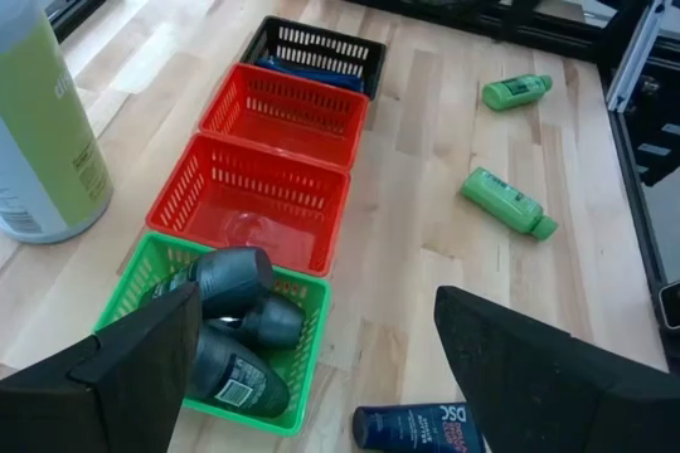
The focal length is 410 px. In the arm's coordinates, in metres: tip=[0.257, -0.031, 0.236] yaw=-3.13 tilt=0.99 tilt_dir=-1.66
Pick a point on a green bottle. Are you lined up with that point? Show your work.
Green bottle: at (501, 200)
Where the gripper would land if it went straight down: (257, 430)
Offset right in the image: about 0.243 m
Offset up in the image: about 0.222 m
Image right, in the arm's axes = (cos(yaw), sin(yaw)) = (cos(-3.13), sin(-3.13)) = (-1.000, -0.012)
Image up, in the arm's axes = (-sin(yaw), cos(yaw)) = (0.012, -1.000)
Move = offset right * image right + offset up * image up = 0.243 * (-1.000, -0.012) + 0.222 * (0.012, -1.000) = (-0.240, -0.225) m
Goal = tip + move = (0.257, -0.031) + (-0.240, -0.225) = (0.017, -0.256) m
Length of the move = sqrt((-0.240)^2 + (-0.225)^2) = 0.329 m
Lined up (within 0.02 m)? 0.329 >= 0.02, so no
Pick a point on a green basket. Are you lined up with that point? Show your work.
Green basket: at (166, 252)
Where the gripper would land if it went straight down: (257, 430)
Offset right in the image: about -0.078 m
Offset up in the image: about 0.133 m
Image right, in the arm's axes = (cos(yaw), sin(yaw)) = (cos(-3.13), sin(-3.13)) = (-1.000, -0.012)
Image up, in the arm's axes = (-sin(yaw), cos(yaw)) = (0.012, -1.000)
Move = offset right * image right + offset up * image up = -0.078 * (-1.000, -0.012) + 0.133 * (0.012, -1.000) = (0.080, -0.132) m
Goal = tip + move = (0.257, -0.031) + (0.080, -0.132) = (0.337, -0.163) m
Length of the move = sqrt(0.080^2 + (-0.132)^2) = 0.154 m
Lined up (within 0.02 m)? 0.154 >= 0.02, so no
